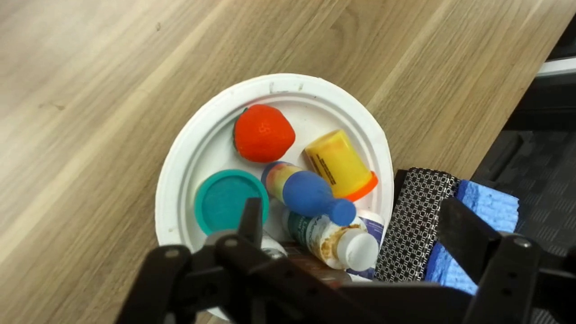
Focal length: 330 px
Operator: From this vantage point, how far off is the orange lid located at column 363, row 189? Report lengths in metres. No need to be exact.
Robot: around 0.27 metres
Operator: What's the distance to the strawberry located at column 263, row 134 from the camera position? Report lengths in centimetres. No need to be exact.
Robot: around 24 centimetres
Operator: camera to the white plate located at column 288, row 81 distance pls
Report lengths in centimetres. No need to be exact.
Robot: around 27 centimetres
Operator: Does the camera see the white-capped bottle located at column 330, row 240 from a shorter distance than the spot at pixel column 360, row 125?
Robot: yep
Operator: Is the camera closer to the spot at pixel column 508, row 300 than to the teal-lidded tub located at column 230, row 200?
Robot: yep
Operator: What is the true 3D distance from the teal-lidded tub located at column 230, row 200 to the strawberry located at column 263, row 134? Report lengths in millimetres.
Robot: around 54 millimetres
